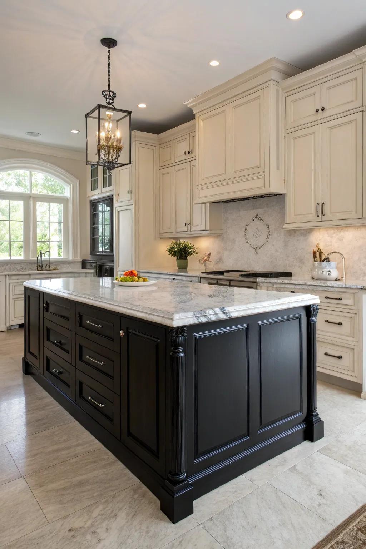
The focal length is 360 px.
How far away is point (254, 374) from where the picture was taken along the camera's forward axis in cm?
194

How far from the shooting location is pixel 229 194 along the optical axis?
412 cm

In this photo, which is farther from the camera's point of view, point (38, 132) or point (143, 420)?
point (38, 132)

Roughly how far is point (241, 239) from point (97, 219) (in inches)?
122

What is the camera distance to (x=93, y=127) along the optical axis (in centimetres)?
284

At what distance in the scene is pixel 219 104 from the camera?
13.9ft

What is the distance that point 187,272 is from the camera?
4.87 meters

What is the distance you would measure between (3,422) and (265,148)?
334 cm

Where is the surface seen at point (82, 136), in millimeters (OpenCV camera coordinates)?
(-1644, -2259, 5965)

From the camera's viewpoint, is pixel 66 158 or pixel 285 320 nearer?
pixel 285 320

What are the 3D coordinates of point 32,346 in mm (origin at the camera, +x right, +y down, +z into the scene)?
(-1416, 677, 3420)

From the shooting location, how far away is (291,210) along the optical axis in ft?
12.1

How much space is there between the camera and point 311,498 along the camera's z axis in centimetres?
172

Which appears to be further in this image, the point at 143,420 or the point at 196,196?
the point at 196,196

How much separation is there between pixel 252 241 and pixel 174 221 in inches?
53.2

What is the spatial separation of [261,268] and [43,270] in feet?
12.6

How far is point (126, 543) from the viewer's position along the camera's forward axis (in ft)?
4.80

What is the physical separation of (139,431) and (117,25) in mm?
3130

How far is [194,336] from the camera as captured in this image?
1.68 m

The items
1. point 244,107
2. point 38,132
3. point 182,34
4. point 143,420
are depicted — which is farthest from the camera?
point 38,132

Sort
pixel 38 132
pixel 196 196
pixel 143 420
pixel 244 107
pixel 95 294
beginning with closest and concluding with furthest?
pixel 143 420 < pixel 95 294 < pixel 244 107 < pixel 196 196 < pixel 38 132

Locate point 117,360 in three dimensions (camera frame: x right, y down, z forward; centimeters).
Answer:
(-36, 47, 202)

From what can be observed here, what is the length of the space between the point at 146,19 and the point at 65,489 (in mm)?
3346
